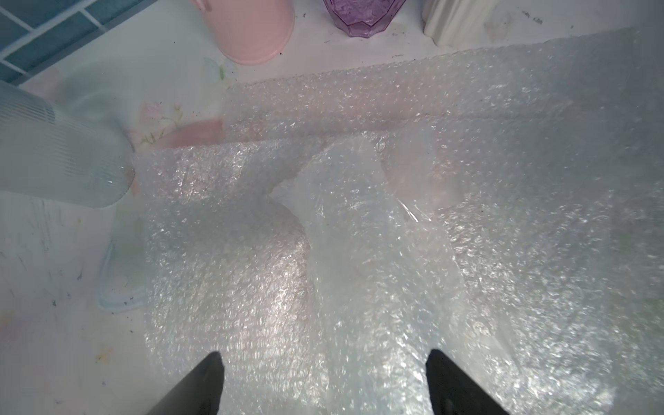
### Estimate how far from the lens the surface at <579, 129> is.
~8.4 in

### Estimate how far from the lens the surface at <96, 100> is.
~10.7 in

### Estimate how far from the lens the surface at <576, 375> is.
~7.8 in

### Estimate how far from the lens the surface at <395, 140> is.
~9.0 in

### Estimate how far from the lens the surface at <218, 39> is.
~9.0 in

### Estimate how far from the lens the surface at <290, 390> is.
~8.8 in

